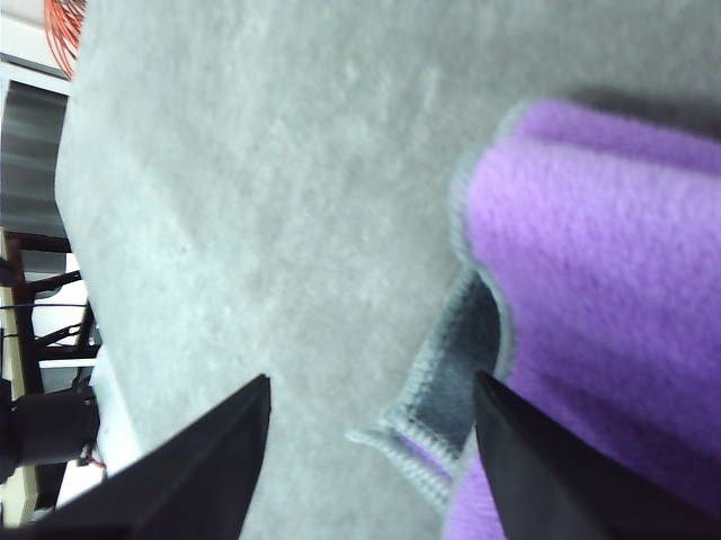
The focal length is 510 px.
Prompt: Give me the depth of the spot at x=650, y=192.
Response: About 9.1 cm.

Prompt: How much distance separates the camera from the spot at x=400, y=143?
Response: 19.5 cm or so.

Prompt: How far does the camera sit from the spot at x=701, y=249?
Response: Approximately 8.5 cm.

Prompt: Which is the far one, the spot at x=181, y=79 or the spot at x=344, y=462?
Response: The farther one is the spot at x=181, y=79.

